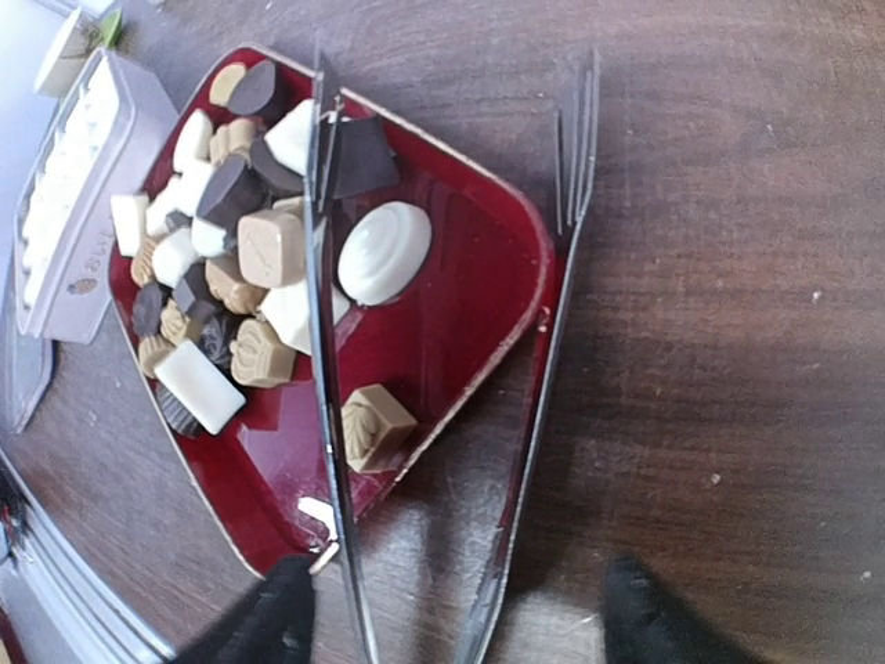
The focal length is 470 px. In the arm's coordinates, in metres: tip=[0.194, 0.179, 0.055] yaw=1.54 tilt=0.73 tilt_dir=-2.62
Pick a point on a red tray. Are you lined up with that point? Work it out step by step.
Red tray: pixel (432, 345)
Going straight down, the gripper lands at: (525, 530)
Offset right in the picture ≈ -0.030 m
Offset up in the picture ≈ 0.061 m
Picture right, in the arm's axes = (cos(yaw), sin(yaw)) = (cos(1.54), sin(1.54)) = (0.031, 1.000)
Picture up, in the arm's axes = (-sin(yaw), cos(yaw)) = (-1.000, 0.031)
Move = offset right × picture right + offset up × picture up = -0.030 × (0.031, 1.000) + 0.061 × (-1.000, 0.031) = (-0.062, -0.028) m
Target = tip + move = (0.194, 0.179) + (-0.062, -0.028) = (0.132, 0.151) m
Distance to move = √((-0.062)² + (-0.028)²) = 0.068 m
Lined up (within 0.02 m)? 0.068 ≥ 0.02, so no
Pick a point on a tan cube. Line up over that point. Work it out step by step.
Tan cube: pixel (268, 234)
Going straight down, the gripper lands at: (525, 530)
Offset right in the picture ≈ -0.072 m
Offset up in the picture ≈ 0.097 m
Picture right, in the arm's axes = (cos(yaw), sin(yaw)) = (cos(1.54), sin(1.54)) = (0.031, 1.000)
Picture up, in the arm's axes = (-sin(yaw), cos(yaw)) = (-1.000, 0.031)
Move = offset right × picture right + offset up × picture up = -0.072 × (0.031, 1.000) + 0.097 × (-1.000, 0.031) = (-0.099, -0.069) m
Target = tip + move = (0.194, 0.179) + (-0.099, -0.069) = (0.095, 0.110) m
Distance to move = √((-0.099)² + (-0.069)²) = 0.121 m
Lined up before moving (within 0.02 m)? 0.121 ≥ 0.02, so no
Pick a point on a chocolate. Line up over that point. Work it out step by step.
Chocolate: pixel (259, 96)
Going straight down, the gripper lands at: (525, 530)
Offset right in the picture ≈ -0.111 m
Offset up in the picture ≈ 0.185 m
Picture right, in the arm's axes = (cos(yaw), sin(yaw)) = (cos(1.54), sin(1.54)) = (0.031, 1.000)
Picture up, in the arm's axes = (-sin(yaw), cos(yaw)) = (-1.000, 0.031)
Move = offset right × picture right + offset up × picture up = -0.111 × (0.031, 1.000) + 0.185 × (-1.000, 0.031) = (-0.188, -0.105) m
Target = tip + move = (0.194, 0.179) + (-0.188, -0.105) = (0.006, 0.074) m
Distance to move = √((-0.188)² + (-0.105)²) = 0.215 m
Lined up before moving (within 0.02 m)? 0.215 ≥ 0.02, so no
